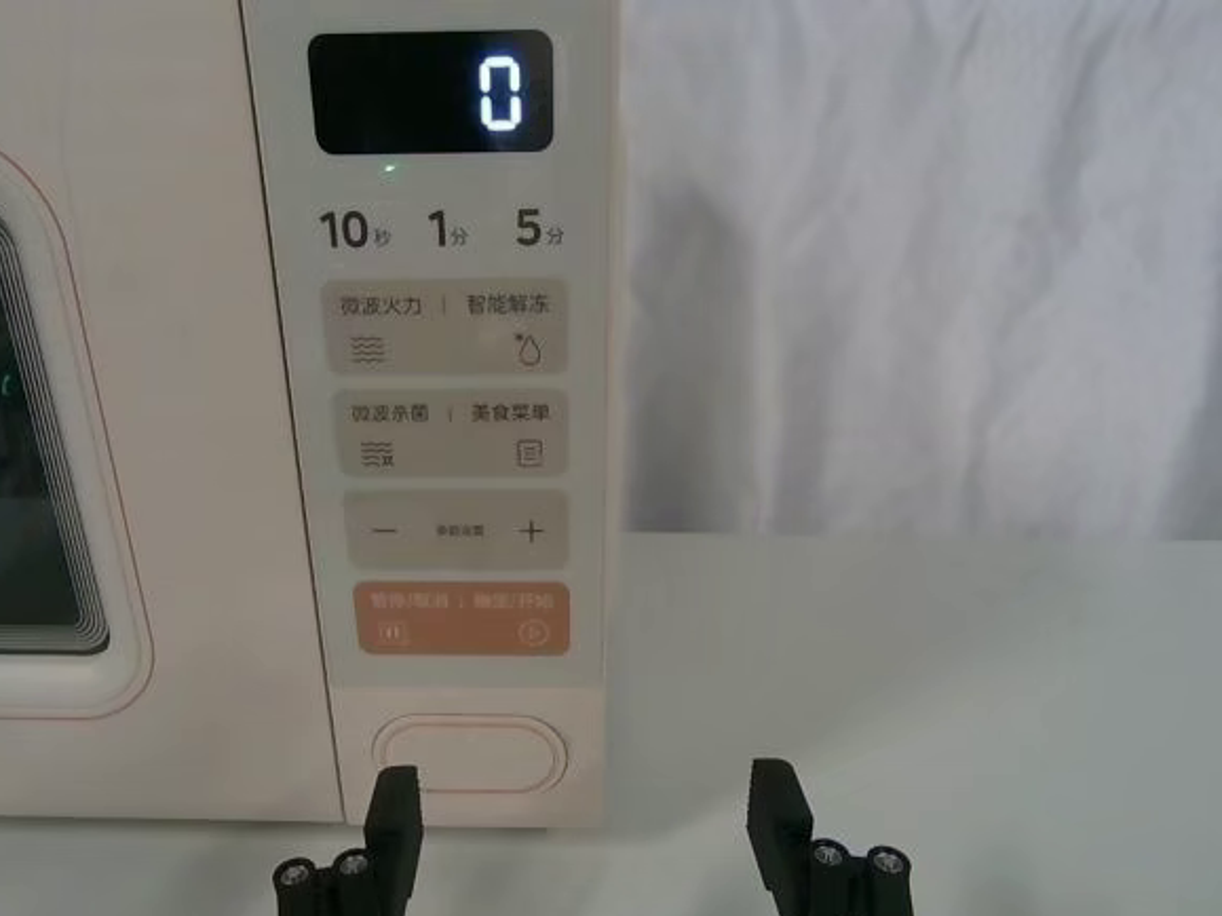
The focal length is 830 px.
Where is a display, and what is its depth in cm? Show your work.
Position in the image: (431, 89)
Edge pixels: (311, 94), (554, 90)
Size in pixels = √((554 - 311)² + (94 - 90)²) = 243 px
Physical size ≈ 5.3 cm
Depth = focal length × physical size / size in pixels = 830 × 5.3 / 243 = 18.1 cm
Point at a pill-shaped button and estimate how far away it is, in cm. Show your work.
Position in the image: (467, 750)
Edge pixels: (374, 754), (564, 754)
Size in pixels = 564 - 374 = 190 px
Physical size ≈ 5.6 cm
Depth = focal length × physical size / size in pixels = 830 × 5.6 / 190 = 24.5 cm
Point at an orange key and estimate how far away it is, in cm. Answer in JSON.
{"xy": [463, 619], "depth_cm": 22.8}
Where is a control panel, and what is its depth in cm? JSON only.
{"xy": [435, 380], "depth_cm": 20.3}
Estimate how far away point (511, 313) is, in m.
0.197
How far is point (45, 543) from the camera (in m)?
0.231
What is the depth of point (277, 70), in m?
0.178
